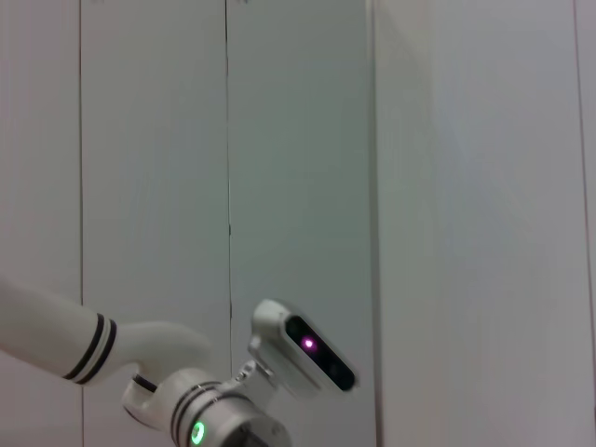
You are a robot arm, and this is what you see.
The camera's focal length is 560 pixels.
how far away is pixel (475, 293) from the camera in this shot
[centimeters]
79.0 centimeters.
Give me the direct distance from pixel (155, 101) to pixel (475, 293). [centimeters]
91.5 centimeters.
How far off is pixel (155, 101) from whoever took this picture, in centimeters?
136.3 centimeters.
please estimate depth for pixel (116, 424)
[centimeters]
139.9 centimeters.
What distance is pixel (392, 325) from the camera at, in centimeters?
114.1 centimeters.
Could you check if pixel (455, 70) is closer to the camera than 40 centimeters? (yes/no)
No.
